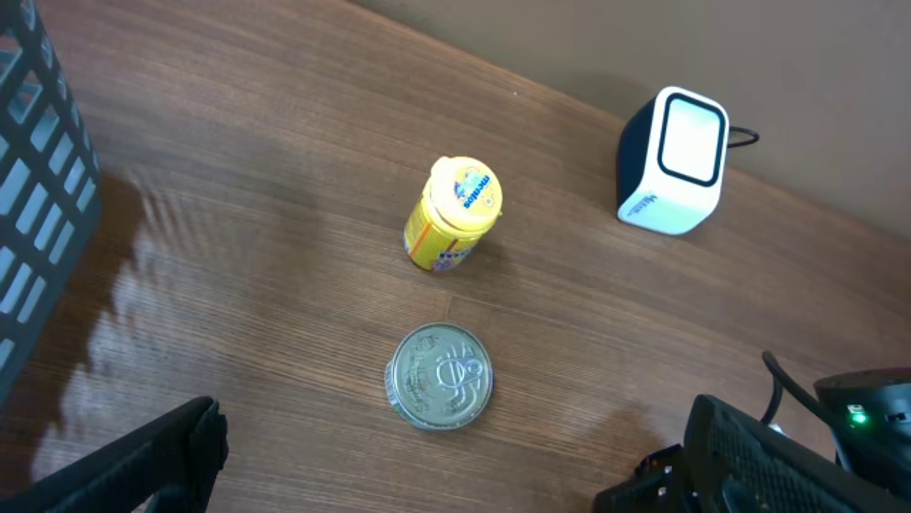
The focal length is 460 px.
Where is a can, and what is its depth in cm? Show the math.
Location: (457, 211)
Opposite edges: (420, 200), (487, 231)
Apparent size = sqrt((487 - 420)^2 + (231 - 200)^2) = 74 px
Physical size: about 5.2 cm
Depth = focal length * physical size / apparent size = 460 * 5.2 / 74 = 32.3 cm
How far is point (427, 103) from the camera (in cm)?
46.6
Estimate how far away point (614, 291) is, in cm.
44.6
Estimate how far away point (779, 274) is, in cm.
52.7
